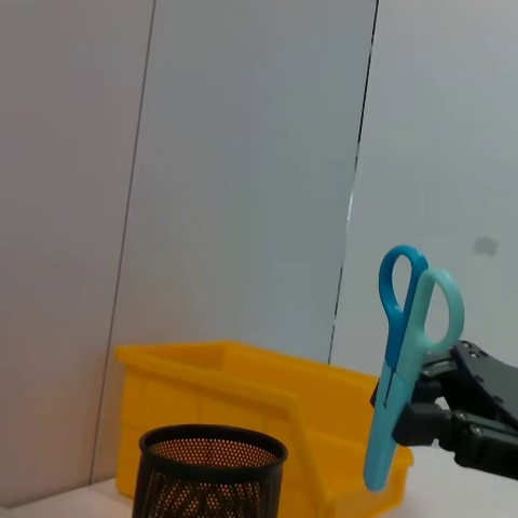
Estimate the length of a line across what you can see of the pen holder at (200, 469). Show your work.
Actual span ≈ 7.6 cm
Edge pixels: (138, 471), (281, 471)
Span in pixels = 281 − 138 = 143 px
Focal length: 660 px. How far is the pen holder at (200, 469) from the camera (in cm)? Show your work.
Depth = focal length × actual span / span in pixels = 660 × 7.6 / 143 = 35.1 cm
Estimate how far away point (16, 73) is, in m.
0.475
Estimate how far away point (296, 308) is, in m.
0.848
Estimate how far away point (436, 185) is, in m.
0.893
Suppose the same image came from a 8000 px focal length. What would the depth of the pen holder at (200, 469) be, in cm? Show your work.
Depth = focal length × actual span / span in pixels = 8000 × 7.6 / 143 = 425.2 cm
